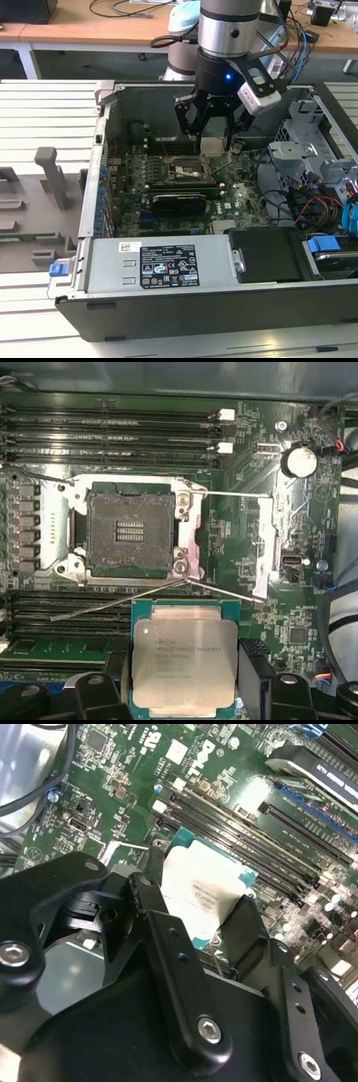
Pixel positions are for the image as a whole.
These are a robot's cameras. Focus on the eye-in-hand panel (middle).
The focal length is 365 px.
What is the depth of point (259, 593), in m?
0.25
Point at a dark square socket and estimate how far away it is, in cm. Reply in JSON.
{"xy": [130, 532], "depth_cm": 25.0}
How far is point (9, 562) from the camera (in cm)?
25.3
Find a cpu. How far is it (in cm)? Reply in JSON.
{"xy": [182, 658], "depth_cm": 14.5}
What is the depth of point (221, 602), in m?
0.15
